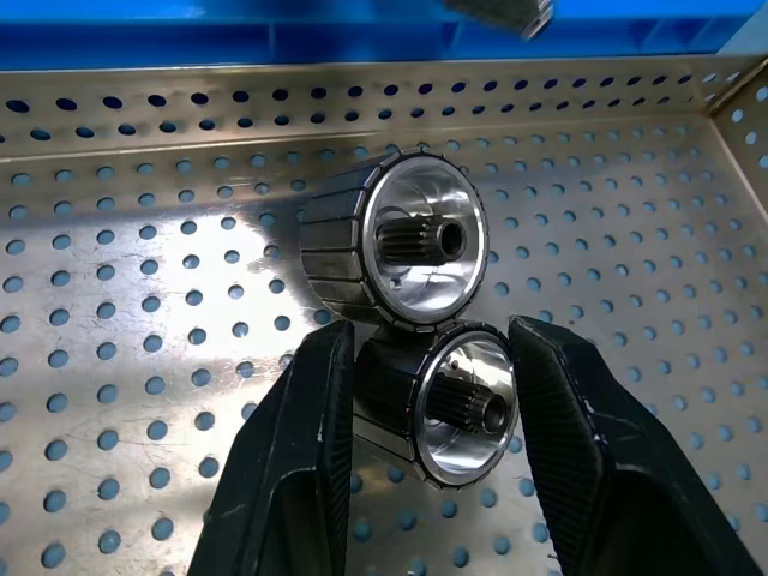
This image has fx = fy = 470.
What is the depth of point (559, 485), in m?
0.072
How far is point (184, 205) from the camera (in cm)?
18.3
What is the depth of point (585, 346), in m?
0.079
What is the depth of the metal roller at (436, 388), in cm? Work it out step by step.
Actual span ≈ 3.3 cm
Opposite edges: (436, 331), (436, 486)
Span in pixels = 486 - 331 = 155 px
Distance from the camera = focal length × actual span / span in pixels = 470 × 3.3 / 155 = 10.0 cm
